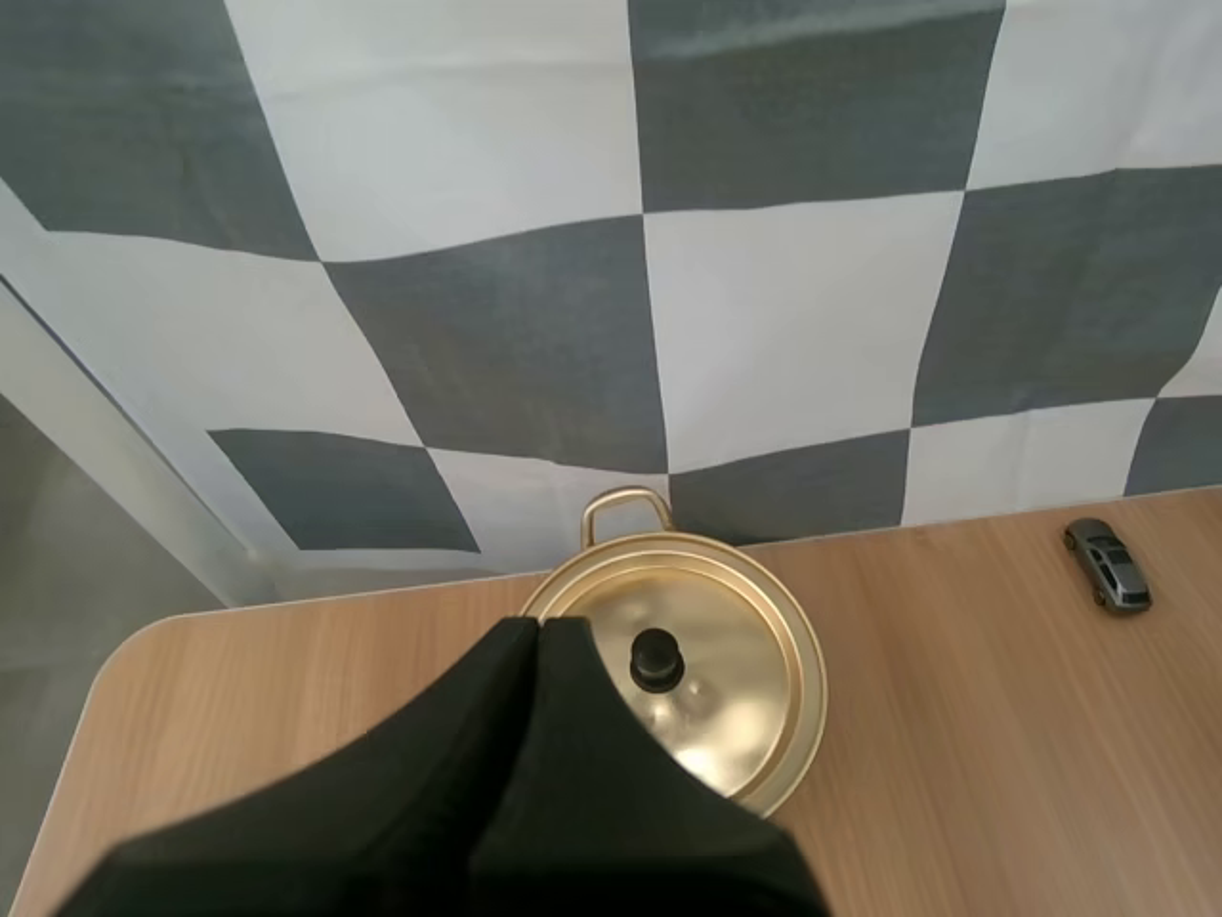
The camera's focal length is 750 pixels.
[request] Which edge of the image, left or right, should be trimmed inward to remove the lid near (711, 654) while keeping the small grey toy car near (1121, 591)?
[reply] left
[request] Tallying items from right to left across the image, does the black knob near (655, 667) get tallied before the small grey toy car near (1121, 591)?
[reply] no
